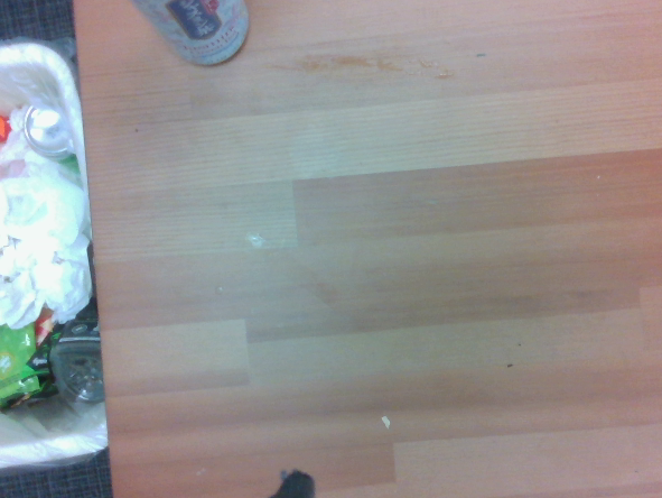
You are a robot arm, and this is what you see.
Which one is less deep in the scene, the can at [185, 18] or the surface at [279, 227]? The can at [185, 18]
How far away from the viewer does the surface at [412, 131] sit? Around 17.0 inches
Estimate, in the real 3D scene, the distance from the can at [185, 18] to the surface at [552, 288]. Around 10.7 inches
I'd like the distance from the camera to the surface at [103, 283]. Around 17.3 inches
